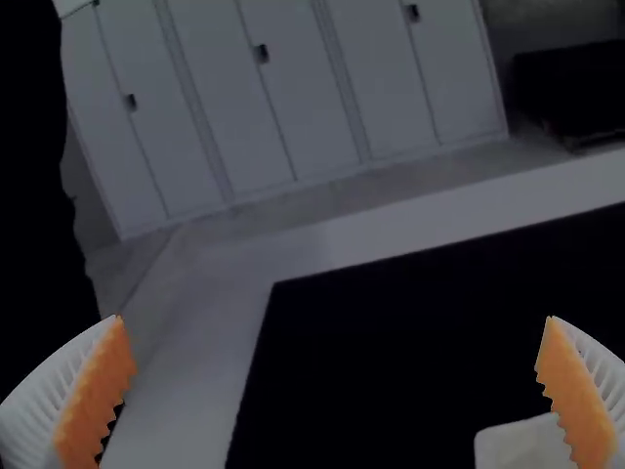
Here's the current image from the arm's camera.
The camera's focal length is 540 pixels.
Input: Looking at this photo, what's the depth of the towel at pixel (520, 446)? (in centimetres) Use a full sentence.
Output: The towel at pixel (520, 446) sits 44.4 cm from the camera.
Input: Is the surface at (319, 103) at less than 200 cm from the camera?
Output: No.
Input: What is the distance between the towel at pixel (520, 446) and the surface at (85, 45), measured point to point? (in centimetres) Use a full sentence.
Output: The vector from the towel at pixel (520, 446) to the surface at (85, 45) has a length of 387.6 cm.
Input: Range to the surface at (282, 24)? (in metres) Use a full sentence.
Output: Seen from the camera, the surface at (282, 24) lies at a depth of 3.245 m.
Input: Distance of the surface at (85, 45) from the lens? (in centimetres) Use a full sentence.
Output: The distance from the camera to the surface at (85, 45) is 328.7 cm.
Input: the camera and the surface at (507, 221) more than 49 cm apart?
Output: Yes.
